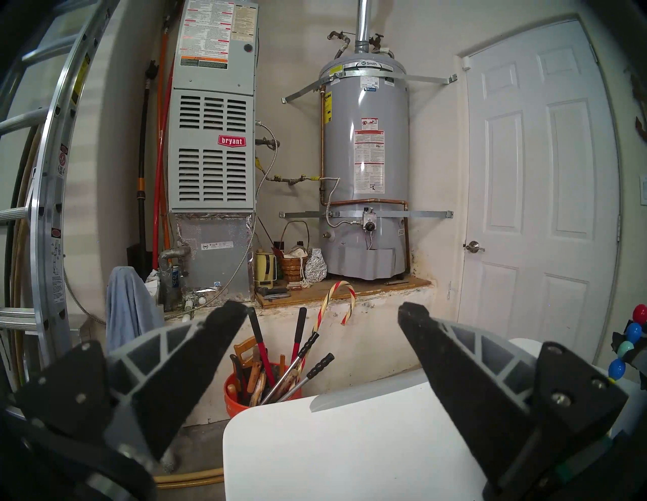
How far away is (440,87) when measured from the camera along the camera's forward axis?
4.744ft

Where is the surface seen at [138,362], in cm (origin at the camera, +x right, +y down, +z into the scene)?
(-5.5, 3.4, 6.5)

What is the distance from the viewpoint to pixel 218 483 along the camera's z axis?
2.783 feet

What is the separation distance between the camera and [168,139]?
903 mm

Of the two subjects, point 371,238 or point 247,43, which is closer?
point 247,43

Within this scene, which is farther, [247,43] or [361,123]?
[361,123]

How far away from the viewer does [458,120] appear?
1.37 m

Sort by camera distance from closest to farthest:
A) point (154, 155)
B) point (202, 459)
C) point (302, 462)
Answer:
point (302, 462)
point (202, 459)
point (154, 155)

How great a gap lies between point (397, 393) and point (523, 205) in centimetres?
124.6

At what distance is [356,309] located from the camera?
4.459 ft

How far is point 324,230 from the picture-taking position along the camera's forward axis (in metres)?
1.62

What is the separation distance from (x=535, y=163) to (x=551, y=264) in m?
0.49

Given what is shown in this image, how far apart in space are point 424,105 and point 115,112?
1801 millimetres

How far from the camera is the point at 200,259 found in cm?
116.7

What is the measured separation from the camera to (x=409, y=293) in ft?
4.97

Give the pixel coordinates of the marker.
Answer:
(629, 345)

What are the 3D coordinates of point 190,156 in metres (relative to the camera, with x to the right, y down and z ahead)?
(-0.538, -0.381, 0.946)

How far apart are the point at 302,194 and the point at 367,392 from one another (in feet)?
5.59
